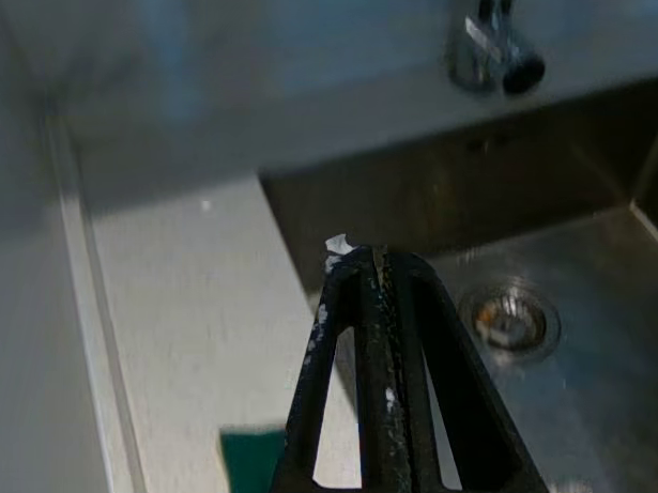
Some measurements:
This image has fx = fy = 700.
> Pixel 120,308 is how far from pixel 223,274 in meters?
0.089 m
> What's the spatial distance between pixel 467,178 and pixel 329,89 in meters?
0.177 m
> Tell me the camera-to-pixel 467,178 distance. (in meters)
0.774 m
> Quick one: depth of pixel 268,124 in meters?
0.732 m
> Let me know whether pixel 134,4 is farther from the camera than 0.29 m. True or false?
true
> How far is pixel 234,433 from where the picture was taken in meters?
0.498 m
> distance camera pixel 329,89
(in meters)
0.768 m
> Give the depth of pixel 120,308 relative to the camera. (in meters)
0.567 m
